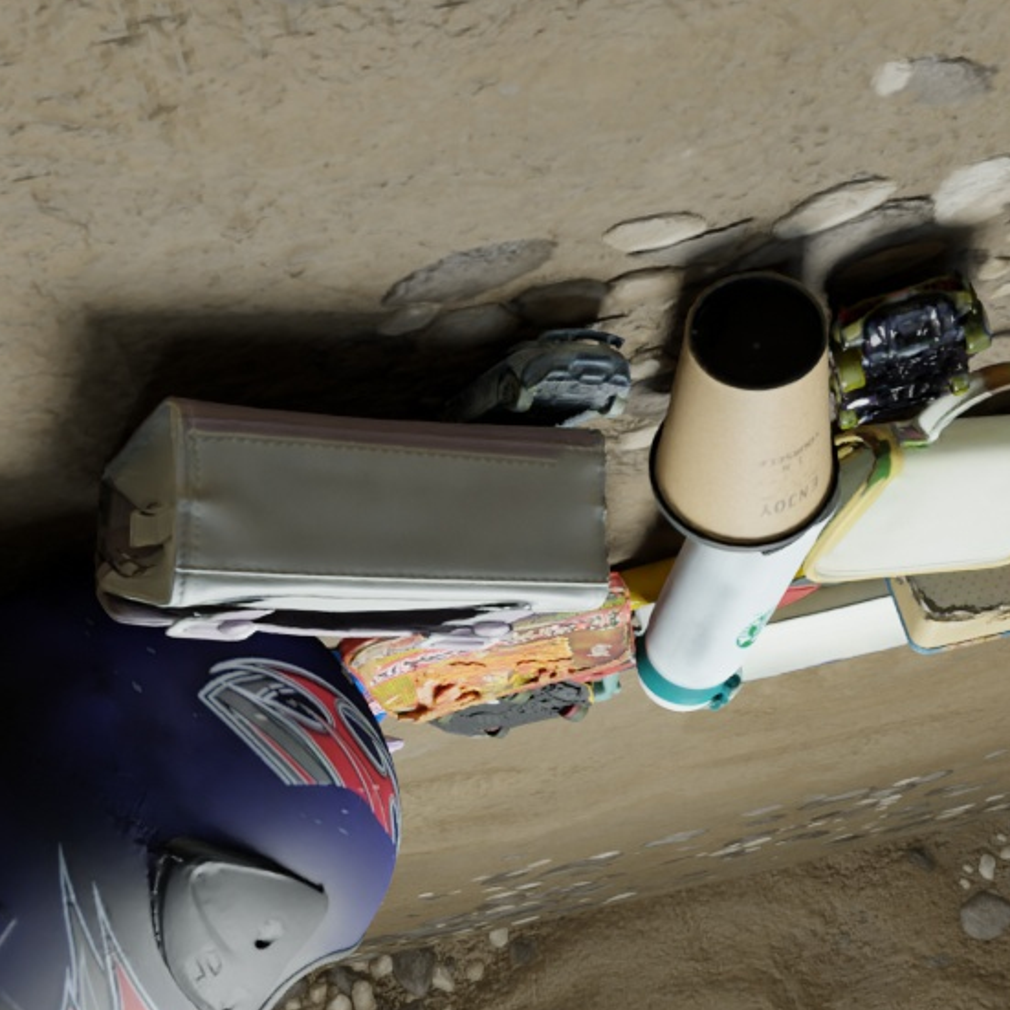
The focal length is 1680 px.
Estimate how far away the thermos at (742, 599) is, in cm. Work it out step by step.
Edges: (810, 521), (703, 709)
Actual span across the view ≈ 12.7 cm
Span in the image = √((810 − 703)² + (709 − 521)²) = 216 px
Depth = focal length × actual span ÷ span in the image = 1680 × 12.7 ÷ 216 = 98.8 cm
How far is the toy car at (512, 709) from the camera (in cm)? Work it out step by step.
Edges: (433, 726), (592, 692)
Actual span across the view ≈ 12.1 cm
Span in the image = √((592 − 433)² + (726 − 692)²) = 163 px
Depth = focal length × actual span ÷ span in the image = 1680 × 12.1 ÷ 163 = 124.7 cm
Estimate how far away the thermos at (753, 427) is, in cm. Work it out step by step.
Edges: (745, 272), (745, 547)
Actual span across the view ≈ 12.7 cm
Span in the image = 547 − 272 = 275 px
Depth = focal length × actual span ÷ span in the image = 1680 × 12.7 ÷ 275 = 77.6 cm
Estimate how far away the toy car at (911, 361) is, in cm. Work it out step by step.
Edges: (834, 377), (989, 328)
Actual span across the view ≈ 7.7 cm
Span in the image = √((989 − 834)² + (377 − 328)²) = 163 px
Depth = focal length × actual span ÷ span in the image = 1680 × 7.7 ÷ 163 = 79.4 cm
